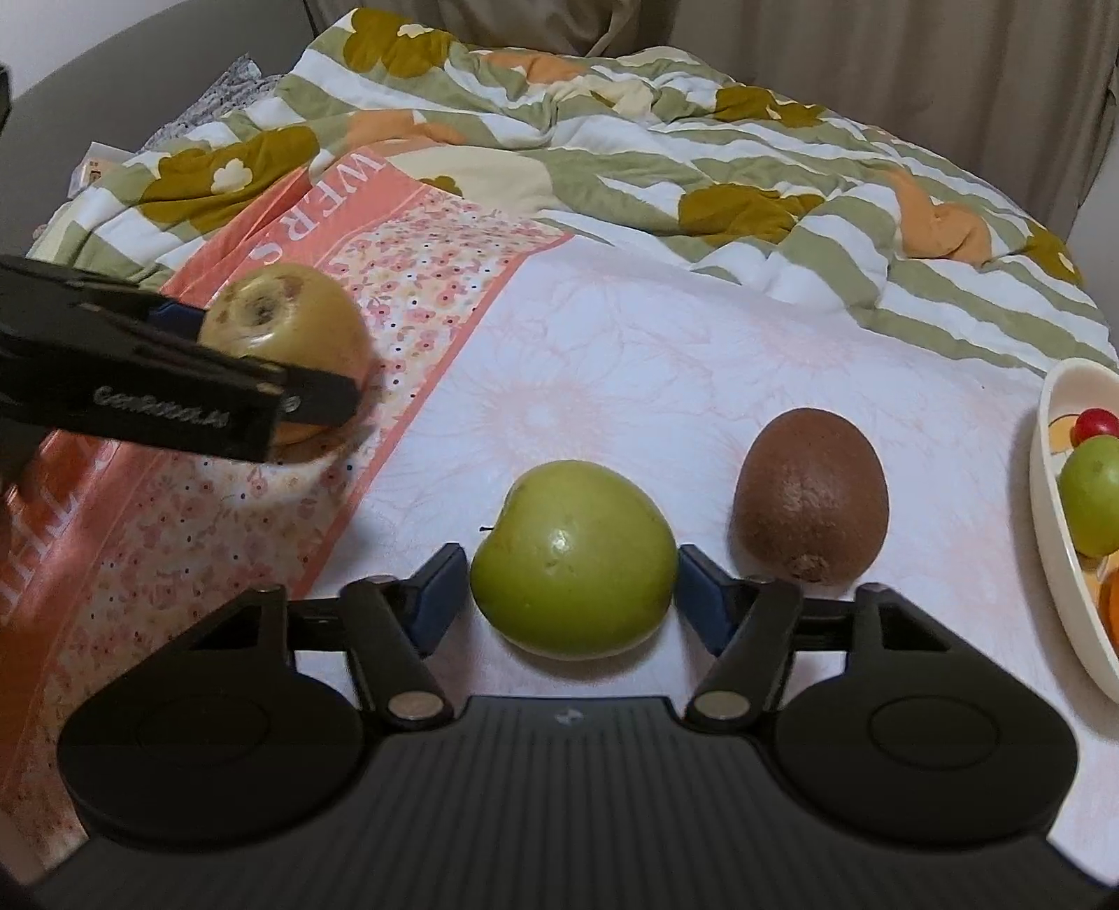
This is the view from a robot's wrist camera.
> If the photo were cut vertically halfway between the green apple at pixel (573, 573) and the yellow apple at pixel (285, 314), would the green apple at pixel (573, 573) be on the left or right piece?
right
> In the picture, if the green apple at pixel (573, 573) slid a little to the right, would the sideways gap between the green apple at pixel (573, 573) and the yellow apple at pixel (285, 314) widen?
yes
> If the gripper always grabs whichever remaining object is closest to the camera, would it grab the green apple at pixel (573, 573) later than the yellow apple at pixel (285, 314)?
no
